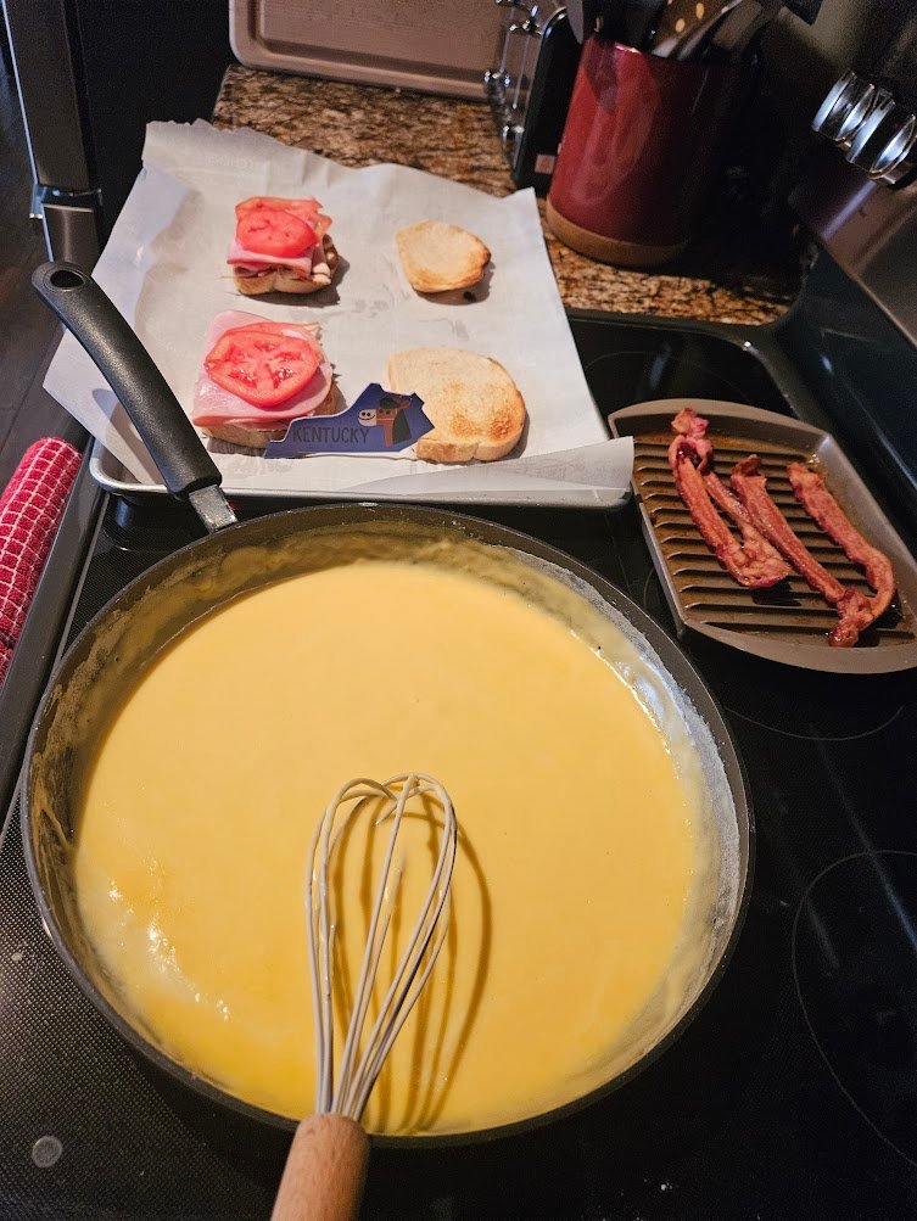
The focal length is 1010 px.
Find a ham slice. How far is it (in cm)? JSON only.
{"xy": [246, 412], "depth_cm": 59.2}
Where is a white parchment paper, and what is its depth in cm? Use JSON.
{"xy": [348, 312], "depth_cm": 71.6}
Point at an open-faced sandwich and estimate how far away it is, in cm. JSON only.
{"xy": [261, 379], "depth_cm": 60.4}
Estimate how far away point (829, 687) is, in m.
0.53
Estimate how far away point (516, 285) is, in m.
0.75
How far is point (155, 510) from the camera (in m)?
0.55
